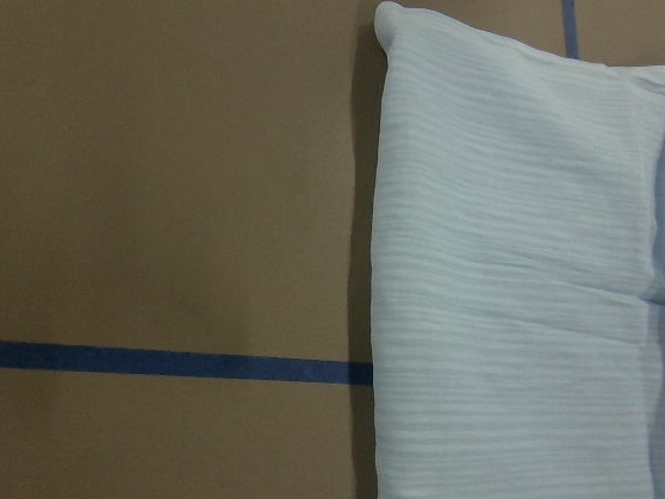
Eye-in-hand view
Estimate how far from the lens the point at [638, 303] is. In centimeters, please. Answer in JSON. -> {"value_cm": 32}
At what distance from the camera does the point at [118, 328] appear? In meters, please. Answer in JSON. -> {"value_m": 0.22}
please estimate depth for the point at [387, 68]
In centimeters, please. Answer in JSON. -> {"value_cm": 28}
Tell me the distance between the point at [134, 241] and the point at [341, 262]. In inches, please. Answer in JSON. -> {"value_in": 4}
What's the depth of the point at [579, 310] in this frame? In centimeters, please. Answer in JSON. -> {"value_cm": 30}
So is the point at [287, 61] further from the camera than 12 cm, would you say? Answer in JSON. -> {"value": true}
